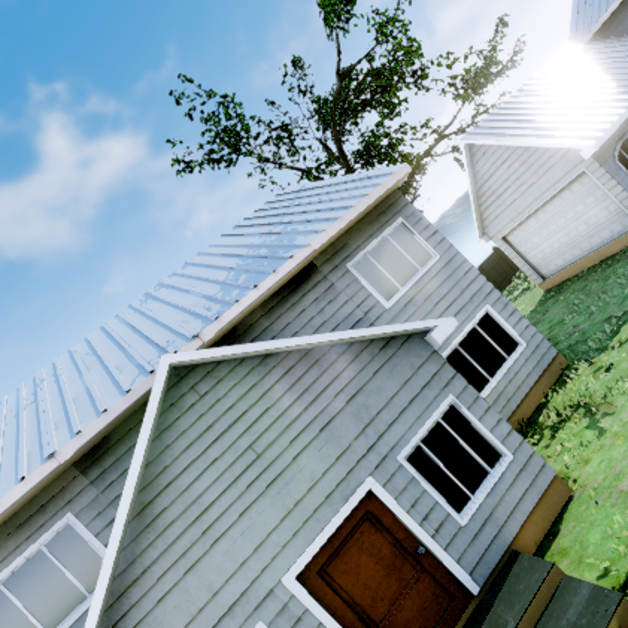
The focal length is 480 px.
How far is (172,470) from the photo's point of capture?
6457 mm

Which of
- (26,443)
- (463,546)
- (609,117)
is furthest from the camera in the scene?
(609,117)

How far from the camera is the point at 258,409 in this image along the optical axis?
6833 millimetres

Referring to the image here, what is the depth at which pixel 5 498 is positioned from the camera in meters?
8.21

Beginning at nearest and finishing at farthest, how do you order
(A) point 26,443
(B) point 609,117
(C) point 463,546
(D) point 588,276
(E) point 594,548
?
(E) point 594,548, (C) point 463,546, (A) point 26,443, (B) point 609,117, (D) point 588,276

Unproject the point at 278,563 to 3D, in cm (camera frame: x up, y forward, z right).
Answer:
(-323, 630, -43)

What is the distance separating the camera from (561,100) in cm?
1570

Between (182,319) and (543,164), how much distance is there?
40.6 feet

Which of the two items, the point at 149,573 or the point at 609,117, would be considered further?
the point at 609,117

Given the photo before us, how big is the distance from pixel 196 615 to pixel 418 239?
8.70 metres

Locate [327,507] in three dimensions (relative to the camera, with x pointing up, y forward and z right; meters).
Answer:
(-2.66, 6.58, 0.22)

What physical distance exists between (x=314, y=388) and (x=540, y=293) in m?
15.9

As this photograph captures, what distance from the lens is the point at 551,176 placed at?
595 inches

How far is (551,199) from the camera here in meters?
15.8

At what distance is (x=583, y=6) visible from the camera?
62.1 ft

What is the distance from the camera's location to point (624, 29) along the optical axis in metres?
17.5

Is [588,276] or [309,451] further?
[588,276]

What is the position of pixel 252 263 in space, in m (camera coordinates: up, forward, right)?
(1.19, 11.40, -1.36)

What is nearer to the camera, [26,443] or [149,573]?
[149,573]

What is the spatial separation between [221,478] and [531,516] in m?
4.65

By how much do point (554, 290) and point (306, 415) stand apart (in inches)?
589

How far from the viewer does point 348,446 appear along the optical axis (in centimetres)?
686

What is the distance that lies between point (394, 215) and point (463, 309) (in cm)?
284
